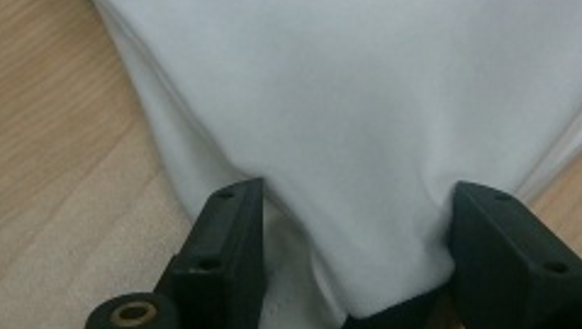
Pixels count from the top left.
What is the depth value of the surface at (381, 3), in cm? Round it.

Looks like 12 cm.

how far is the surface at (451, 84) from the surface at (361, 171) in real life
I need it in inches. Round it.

It comes to 1 in.

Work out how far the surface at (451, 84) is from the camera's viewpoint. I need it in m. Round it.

0.11 m or so.

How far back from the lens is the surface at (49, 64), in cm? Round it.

It's 14 cm away.

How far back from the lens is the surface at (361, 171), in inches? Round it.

Somewhere near 4 in.

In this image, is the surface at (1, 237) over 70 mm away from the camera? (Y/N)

Y

